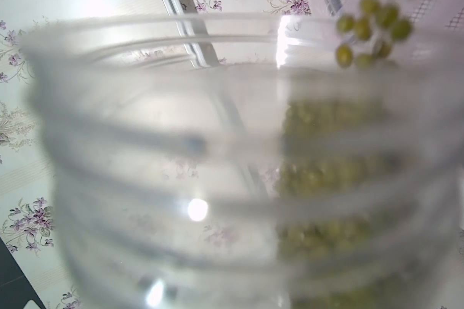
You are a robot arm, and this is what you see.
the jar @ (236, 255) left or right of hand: left
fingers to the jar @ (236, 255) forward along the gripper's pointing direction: 33 mm
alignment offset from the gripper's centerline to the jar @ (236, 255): 11 mm to the left, 34 mm down
